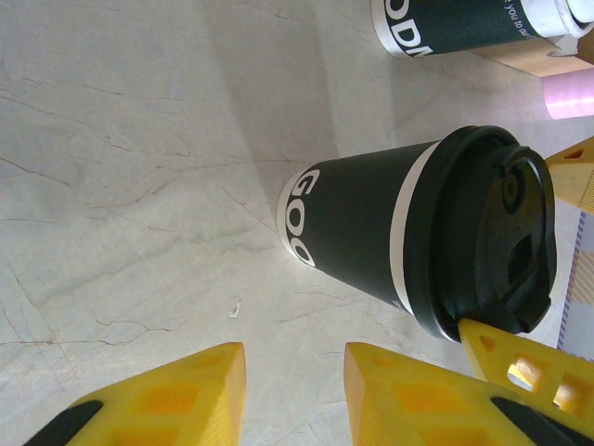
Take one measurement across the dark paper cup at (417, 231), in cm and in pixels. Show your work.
True span ≈ 7.3 cm
Opposite edges: (407, 147), (431, 333)
Span in the image = √((431 - 407)² + (333 - 147)²) = 188 px
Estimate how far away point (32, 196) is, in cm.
14.5
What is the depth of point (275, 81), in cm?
20.7
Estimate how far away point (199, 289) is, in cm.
19.2
